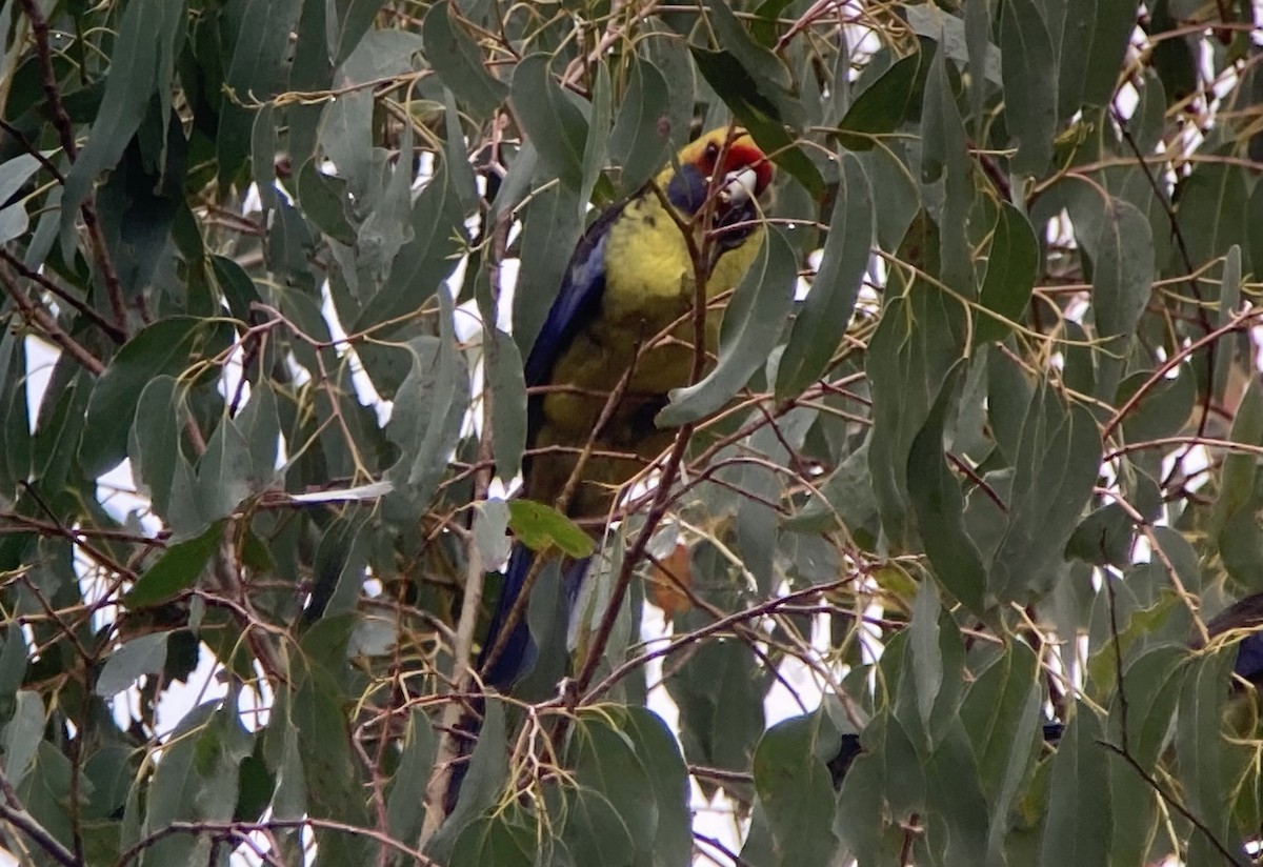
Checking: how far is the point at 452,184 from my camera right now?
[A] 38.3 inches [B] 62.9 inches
[A] 38.3 inches
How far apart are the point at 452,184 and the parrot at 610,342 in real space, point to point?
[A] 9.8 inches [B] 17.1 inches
[A] 9.8 inches
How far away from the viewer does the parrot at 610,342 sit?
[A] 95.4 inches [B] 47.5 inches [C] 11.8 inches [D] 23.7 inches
[B] 47.5 inches
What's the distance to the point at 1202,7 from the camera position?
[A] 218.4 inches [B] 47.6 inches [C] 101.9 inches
[B] 47.6 inches
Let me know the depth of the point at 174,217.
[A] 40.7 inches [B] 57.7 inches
[A] 40.7 inches
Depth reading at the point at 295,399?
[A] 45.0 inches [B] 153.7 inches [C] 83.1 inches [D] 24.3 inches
[A] 45.0 inches
